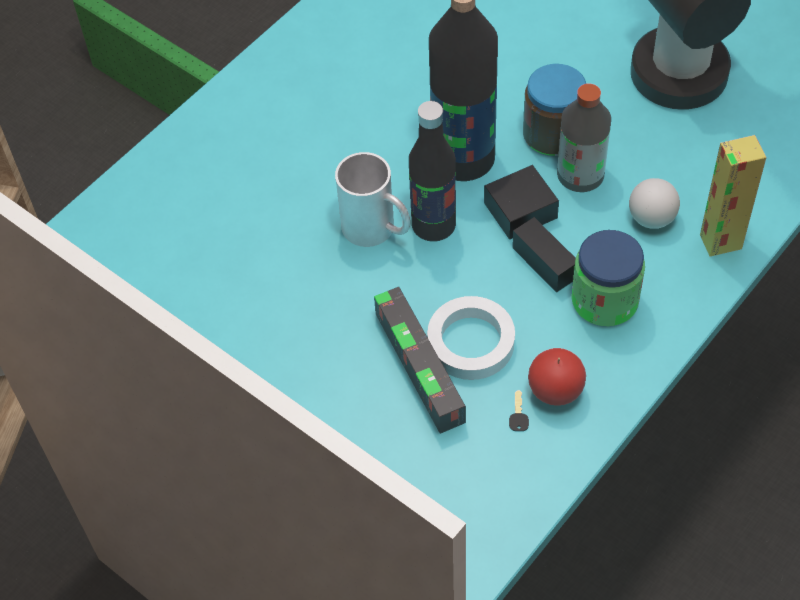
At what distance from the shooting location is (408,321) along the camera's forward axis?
185.0 centimetres

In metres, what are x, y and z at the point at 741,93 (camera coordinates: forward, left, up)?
(2.095, -0.486, 0.294)

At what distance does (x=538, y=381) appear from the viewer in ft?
5.86

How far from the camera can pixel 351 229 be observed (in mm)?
1948

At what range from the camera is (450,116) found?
1919 mm

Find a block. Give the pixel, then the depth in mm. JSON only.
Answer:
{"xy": [544, 254], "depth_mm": 1904}

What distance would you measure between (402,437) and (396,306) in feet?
0.56

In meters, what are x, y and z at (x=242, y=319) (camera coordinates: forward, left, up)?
(1.914, 0.205, -0.025)

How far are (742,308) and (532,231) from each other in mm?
1138

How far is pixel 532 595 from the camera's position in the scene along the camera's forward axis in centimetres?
261.8

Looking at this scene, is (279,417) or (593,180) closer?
(279,417)

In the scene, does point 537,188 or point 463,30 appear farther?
point 537,188

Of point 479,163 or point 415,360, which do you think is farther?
point 479,163

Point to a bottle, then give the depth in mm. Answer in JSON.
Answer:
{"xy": [432, 177], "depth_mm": 1857}

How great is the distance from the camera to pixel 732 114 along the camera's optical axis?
207.4 centimetres

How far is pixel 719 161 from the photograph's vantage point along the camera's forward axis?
1.82 meters

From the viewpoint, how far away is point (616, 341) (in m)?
1.87

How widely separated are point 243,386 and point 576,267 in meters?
0.54

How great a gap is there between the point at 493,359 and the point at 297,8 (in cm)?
69.7
